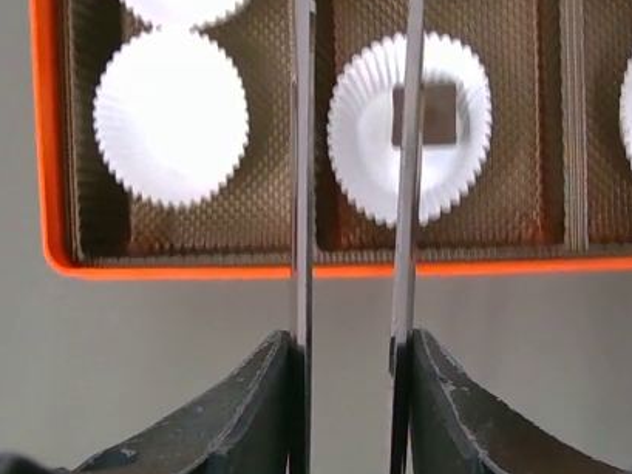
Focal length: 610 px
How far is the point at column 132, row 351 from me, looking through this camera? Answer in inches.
Approximately 12.1 in.
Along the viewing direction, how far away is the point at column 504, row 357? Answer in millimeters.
Approximately 267 mm.
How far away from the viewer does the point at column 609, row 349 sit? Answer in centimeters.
Approximately 25.7 cm.
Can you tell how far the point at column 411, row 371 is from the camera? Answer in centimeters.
Approximately 13.1 cm.
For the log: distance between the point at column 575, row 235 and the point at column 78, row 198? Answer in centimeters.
Approximately 20.3 cm.
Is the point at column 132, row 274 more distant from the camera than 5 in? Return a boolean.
True
